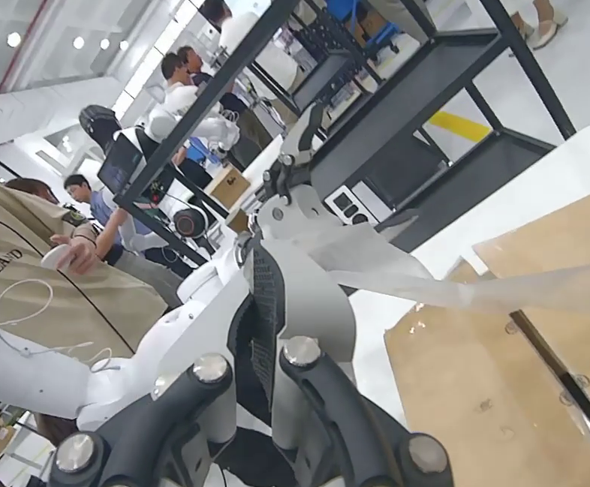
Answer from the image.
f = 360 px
Q: In three-dimensional space, how far apart are the point at (387, 90) and the point at (380, 441)?
A: about 38.4 in
Q: Which is more close to camera, the point at (471, 34) or the point at (387, 90)?
A: the point at (471, 34)
Q: From where this photo was taken, how far away is the point at (293, 284)?
A: about 4.0 in
Q: Identify whichever of the point at (206, 450) and the point at (554, 19) lies farther from the camera.
A: the point at (554, 19)
Q: Of the point at (380, 441) and the point at (25, 220), which is a longer way from the camera?
A: the point at (25, 220)
